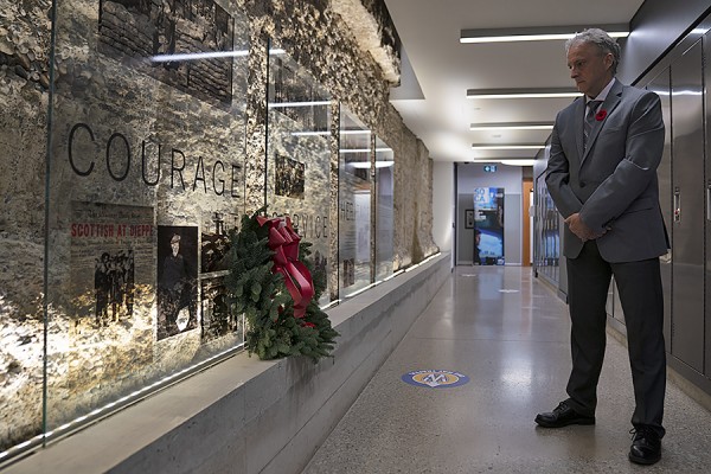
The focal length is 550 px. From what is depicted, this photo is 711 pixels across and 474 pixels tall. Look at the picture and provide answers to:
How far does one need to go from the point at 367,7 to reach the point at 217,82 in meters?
2.62

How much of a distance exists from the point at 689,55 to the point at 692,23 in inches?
7.0

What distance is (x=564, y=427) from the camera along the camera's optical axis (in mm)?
2658

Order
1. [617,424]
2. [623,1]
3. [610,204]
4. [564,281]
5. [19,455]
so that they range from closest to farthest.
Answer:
1. [19,455]
2. [610,204]
3. [617,424]
4. [623,1]
5. [564,281]

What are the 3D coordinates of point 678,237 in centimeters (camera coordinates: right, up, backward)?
(203, 0, -344)

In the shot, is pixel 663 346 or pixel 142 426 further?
pixel 663 346

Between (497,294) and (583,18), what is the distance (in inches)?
205

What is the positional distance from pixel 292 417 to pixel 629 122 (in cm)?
183

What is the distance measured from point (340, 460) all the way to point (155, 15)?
1.82m

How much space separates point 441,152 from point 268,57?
1035cm

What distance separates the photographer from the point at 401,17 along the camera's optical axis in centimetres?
476

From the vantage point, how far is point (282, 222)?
7.16 ft

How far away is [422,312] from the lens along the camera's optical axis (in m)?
6.82

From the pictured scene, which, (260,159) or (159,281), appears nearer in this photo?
(159,281)

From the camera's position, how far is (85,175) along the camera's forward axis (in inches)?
55.7

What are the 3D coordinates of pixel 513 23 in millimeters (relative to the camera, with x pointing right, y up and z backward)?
(1387, 1875, -4805)

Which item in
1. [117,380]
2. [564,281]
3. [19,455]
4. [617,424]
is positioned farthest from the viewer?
[564,281]

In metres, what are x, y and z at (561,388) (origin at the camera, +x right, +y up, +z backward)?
(1.28, -0.94, -3.42)

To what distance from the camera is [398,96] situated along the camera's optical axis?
7.04 m

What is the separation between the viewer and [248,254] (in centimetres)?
207

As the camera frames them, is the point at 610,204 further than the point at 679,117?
No

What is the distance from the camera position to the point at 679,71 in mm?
3424

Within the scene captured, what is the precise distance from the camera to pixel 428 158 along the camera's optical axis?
12.9 m
